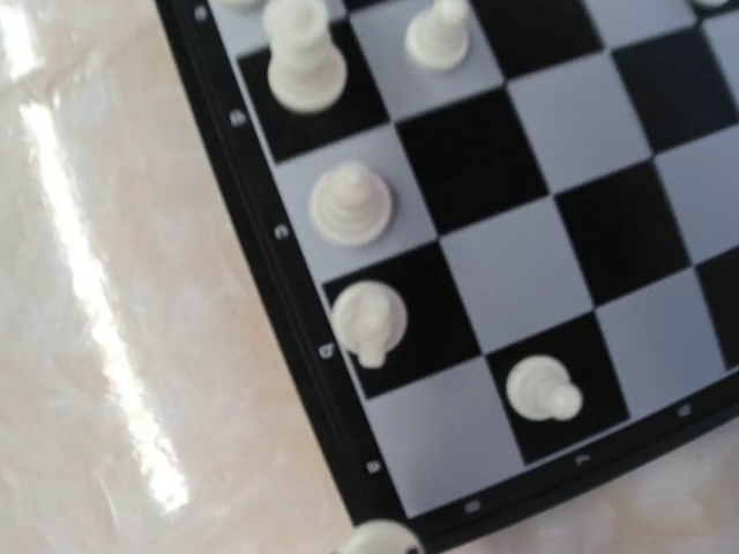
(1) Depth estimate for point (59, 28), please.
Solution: 16.1cm
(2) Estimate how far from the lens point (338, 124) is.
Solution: 14.5cm
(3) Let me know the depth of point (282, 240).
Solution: 14.5cm
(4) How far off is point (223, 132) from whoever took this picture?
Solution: 14.5cm
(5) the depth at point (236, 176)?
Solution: 14.5cm
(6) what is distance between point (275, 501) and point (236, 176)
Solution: 9.1cm
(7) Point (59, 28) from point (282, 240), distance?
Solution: 10.1cm
